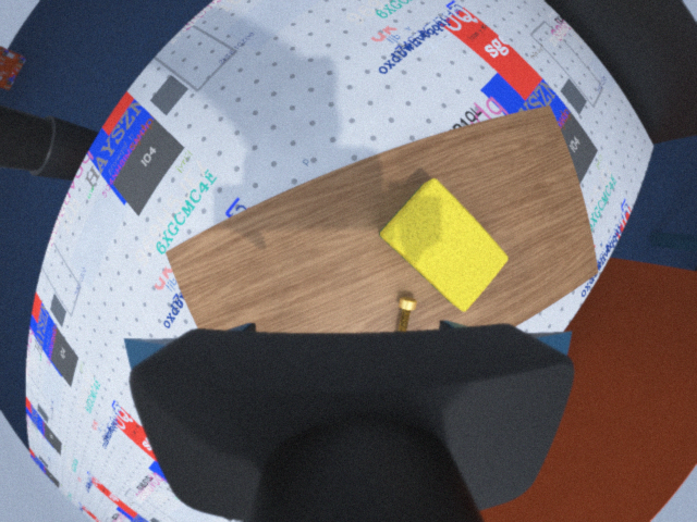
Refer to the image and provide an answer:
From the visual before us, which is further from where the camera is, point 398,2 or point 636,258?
point 636,258

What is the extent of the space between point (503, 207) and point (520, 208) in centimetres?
2.1

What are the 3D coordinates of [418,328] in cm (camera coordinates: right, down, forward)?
(6.6, 6.4, 25.4)

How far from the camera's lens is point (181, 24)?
33.90 inches

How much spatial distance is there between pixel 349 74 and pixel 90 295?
0.389 m

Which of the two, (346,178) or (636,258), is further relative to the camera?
(636,258)

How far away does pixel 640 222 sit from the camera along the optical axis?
3.339 ft

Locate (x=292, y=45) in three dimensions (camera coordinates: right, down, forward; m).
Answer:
(-0.056, -0.217, 0.221)

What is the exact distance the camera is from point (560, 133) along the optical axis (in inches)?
9.20

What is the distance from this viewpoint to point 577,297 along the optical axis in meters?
0.257

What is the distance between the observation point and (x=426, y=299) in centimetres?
25.1

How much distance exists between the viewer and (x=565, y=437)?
373mm

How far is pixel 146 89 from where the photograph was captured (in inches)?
8.67

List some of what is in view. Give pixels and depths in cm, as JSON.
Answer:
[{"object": "bolt", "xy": [405, 312], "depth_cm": 24.0}, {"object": "sponge", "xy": [444, 244], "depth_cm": 21.3}]

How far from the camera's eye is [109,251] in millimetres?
240

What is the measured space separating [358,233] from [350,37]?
20.3 centimetres

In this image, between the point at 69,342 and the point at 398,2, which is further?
the point at 69,342

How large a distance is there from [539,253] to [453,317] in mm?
117
